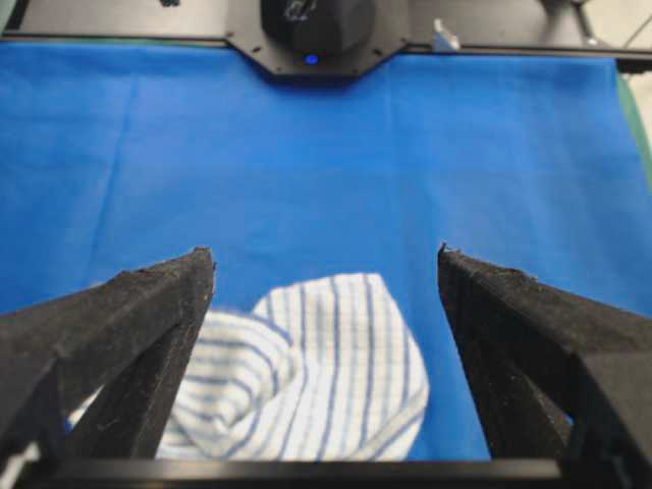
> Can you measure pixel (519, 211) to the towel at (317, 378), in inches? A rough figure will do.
10 in
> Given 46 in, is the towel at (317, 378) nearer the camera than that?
yes
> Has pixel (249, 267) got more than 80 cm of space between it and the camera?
no
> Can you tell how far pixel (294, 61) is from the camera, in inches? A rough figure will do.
26 in
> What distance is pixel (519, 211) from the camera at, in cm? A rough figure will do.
60 cm
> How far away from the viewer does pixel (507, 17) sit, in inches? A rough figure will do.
29 in
